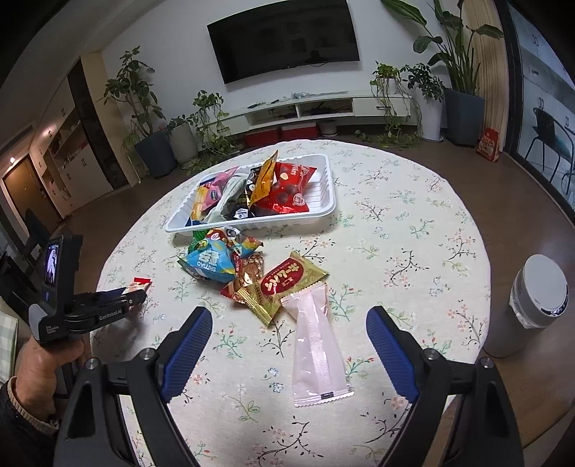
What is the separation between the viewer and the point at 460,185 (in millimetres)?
1078

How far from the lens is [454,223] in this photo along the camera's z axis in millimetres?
250

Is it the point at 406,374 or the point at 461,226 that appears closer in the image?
the point at 406,374

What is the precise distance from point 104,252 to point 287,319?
2.050 metres

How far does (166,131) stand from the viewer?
1.839m

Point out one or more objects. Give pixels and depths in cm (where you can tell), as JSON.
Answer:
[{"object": "red-and-gold packet", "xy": [288, 283], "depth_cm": 22.2}, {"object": "long pale pink packet", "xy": [316, 345], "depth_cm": 17.2}, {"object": "white bin", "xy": [535, 305]}]

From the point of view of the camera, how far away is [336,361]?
0.161 meters

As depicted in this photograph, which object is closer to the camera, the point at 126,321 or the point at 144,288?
the point at 126,321

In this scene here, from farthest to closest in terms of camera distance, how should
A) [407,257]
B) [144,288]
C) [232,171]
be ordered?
[232,171]
[144,288]
[407,257]

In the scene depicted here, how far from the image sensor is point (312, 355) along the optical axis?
0.551ft

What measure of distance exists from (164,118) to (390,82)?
7.679 ft

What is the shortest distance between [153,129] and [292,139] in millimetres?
1685

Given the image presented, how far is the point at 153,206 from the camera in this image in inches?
19.44

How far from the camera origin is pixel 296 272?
23.1 cm

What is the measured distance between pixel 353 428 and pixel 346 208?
282 millimetres

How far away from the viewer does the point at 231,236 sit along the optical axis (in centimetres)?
26.9

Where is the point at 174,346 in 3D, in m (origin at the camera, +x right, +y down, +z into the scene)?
(-0.047, 0.039, 0.075)

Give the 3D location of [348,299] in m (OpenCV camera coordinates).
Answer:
(0.061, 0.051, 0.215)
